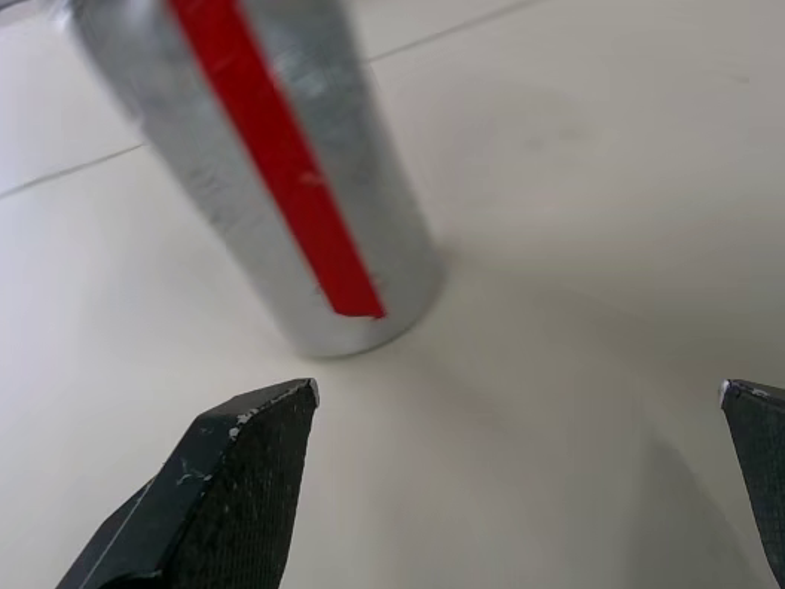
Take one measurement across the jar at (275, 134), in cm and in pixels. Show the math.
Real size ≈ 4.2 cm
Edge pixels: (190, 196), (363, 72)
Size in pixels = sqrt((363 - 190)^2 + (196 - 72)^2) = 213 px
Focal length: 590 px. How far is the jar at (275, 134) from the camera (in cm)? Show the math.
Depth = focal length * real size / size in pixels = 590 * 4.2 / 213 = 11.6 cm
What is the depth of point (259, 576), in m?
0.072
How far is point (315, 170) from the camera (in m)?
0.115
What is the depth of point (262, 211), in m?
0.117
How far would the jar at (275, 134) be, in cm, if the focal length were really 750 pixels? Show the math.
Depth = focal length * real size / size in pixels = 750 * 4.2 / 213 = 14.8 cm
